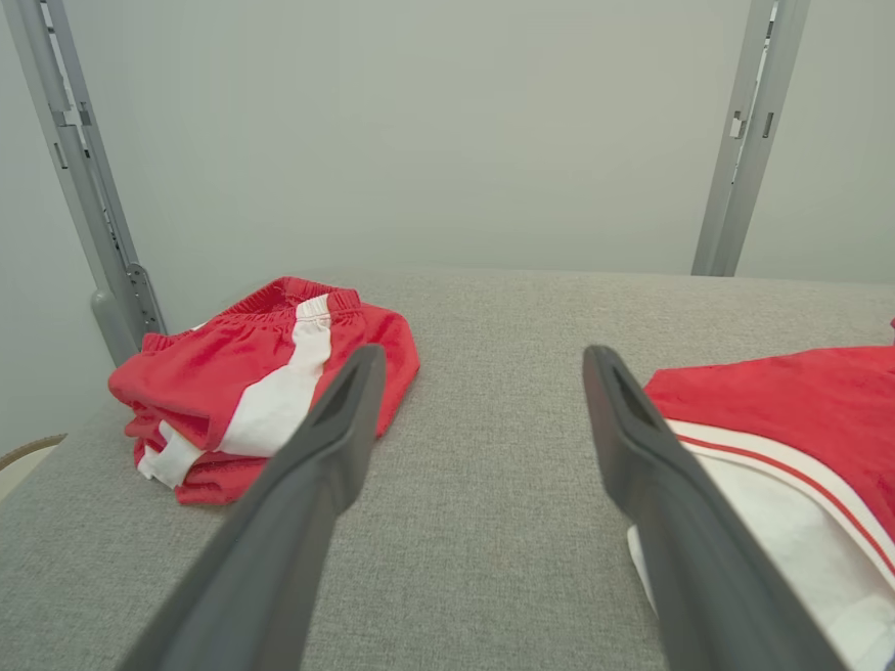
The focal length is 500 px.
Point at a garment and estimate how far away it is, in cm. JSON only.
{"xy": [222, 384], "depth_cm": 26.4}
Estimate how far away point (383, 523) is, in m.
0.245
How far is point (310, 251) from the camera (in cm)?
83.9
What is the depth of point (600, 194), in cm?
76.6
